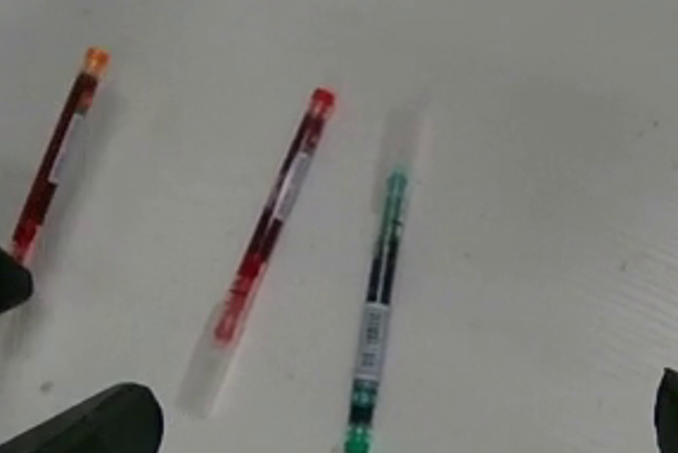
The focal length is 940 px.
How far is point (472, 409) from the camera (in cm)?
35.4
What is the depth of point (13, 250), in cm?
40.7
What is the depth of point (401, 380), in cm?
36.1
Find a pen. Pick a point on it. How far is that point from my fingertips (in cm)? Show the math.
Where the fingertips would meet: pixel (405, 400), depth: about 14.9 cm
Pen: pixel (226, 326), depth: about 37.3 cm
Forward = object depth - fingertip depth = 37.3 - 14.9 = 22.4 cm
Right of the fingertips: about -7.9 cm
Down from the fingertips: about -0.1 cm
Total distance = sqrt(forward^2 + right^2 + down^2) = sqrt(22.4^2 + (-7.9)^2 + (-0.1)^2) = 23.8 cm
